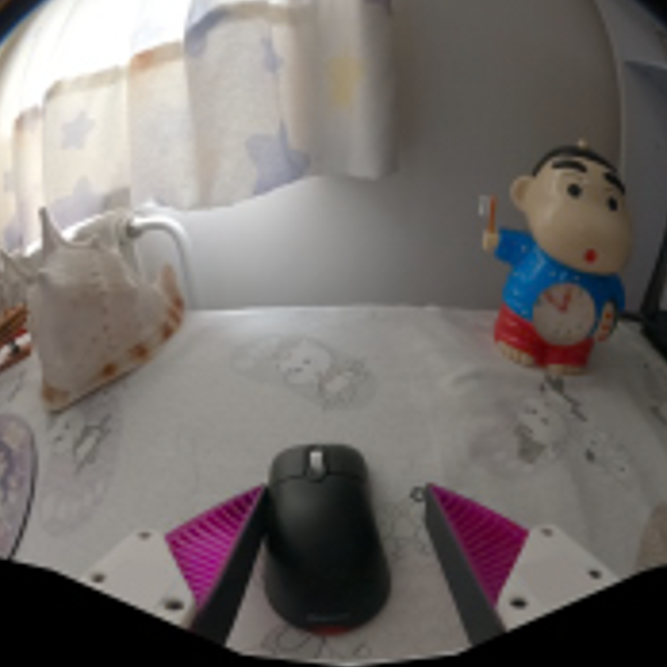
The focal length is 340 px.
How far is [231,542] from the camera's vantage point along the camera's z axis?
0.320 feet

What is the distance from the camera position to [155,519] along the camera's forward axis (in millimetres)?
174

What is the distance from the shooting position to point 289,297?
0.653m

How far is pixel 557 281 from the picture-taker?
24.6 centimetres

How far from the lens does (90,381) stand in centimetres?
26.3

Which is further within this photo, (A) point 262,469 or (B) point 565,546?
(A) point 262,469

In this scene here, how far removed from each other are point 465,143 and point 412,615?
60.2cm

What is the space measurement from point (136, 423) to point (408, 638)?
25.9cm

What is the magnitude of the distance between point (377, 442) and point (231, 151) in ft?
1.268

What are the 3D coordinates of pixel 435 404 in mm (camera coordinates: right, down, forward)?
(83, 57, 260)

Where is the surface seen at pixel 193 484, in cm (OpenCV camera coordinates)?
(-9.8, 10.2, 20.0)

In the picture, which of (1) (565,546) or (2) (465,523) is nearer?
(1) (565,546)

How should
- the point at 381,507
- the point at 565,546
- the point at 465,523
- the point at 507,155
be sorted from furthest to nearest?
the point at 507,155 > the point at 381,507 > the point at 465,523 > the point at 565,546

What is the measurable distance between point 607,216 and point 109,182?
0.776 meters

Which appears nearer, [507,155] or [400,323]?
[400,323]

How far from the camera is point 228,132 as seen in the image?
0.361 meters

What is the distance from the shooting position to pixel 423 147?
0.476m

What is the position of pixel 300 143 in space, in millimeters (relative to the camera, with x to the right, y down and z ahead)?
(-54, -302, 469)

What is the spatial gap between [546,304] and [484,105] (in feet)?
1.288

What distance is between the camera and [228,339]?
0.344m

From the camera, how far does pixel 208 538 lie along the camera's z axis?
0.097 meters

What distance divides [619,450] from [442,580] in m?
0.201

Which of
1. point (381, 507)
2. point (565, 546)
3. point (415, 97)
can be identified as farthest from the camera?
point (415, 97)
